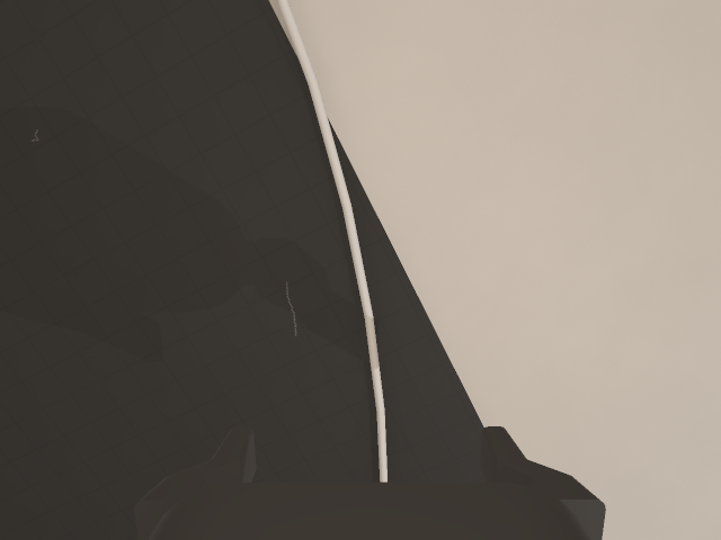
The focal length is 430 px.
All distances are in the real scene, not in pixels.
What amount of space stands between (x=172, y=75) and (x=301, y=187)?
0.225 ft

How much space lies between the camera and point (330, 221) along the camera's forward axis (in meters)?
0.190

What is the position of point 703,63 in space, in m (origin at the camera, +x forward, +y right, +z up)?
(0.174, 0.140, 0.085)

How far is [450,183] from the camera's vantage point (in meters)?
0.187

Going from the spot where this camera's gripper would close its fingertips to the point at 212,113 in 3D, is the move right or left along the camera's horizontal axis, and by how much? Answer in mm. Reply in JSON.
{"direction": "left", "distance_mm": 65}

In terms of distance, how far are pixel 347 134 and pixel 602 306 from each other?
0.142 meters

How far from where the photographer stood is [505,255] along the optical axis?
19.4 cm

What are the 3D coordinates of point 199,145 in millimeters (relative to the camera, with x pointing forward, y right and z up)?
(182, -69, 53)

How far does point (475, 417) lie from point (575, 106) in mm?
151

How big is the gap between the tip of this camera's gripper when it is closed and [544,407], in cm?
9.9

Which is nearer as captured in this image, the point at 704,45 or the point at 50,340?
the point at 704,45

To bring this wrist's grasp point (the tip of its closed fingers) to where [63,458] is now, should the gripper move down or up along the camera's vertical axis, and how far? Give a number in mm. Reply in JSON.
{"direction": "down", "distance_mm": 25}

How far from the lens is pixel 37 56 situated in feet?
0.572

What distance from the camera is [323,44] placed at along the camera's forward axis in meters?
0.173

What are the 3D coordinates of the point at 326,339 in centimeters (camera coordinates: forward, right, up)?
(20.4, -1.6, -3.3)

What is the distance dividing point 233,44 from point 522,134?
0.125 metres

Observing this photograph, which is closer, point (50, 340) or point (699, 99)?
point (699, 99)

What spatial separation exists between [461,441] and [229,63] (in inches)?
8.13

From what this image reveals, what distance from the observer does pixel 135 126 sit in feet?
0.593

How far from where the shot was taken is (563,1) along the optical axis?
169 mm

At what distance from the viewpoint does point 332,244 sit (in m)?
0.193

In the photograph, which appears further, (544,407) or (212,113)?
(544,407)

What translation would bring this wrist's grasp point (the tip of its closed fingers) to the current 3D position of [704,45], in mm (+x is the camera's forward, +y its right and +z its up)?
(1, 137, 164)

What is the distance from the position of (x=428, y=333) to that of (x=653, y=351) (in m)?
0.110

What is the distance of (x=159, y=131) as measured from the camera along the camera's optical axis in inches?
7.13
